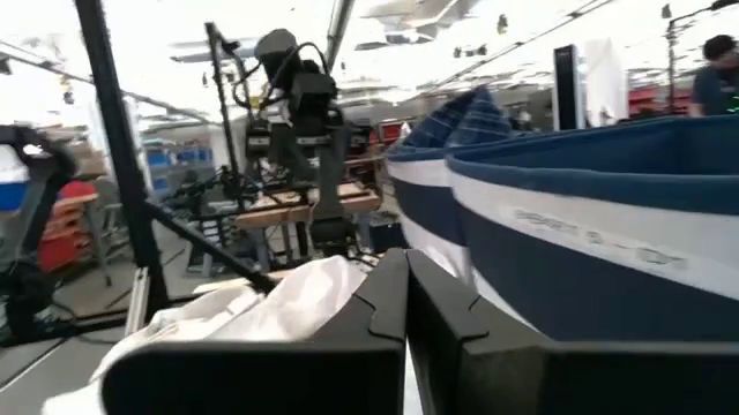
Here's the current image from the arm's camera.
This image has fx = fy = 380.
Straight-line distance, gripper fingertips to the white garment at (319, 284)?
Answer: 0.384 metres
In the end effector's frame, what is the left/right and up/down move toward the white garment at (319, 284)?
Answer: 0.074 metres left, 0.206 metres down
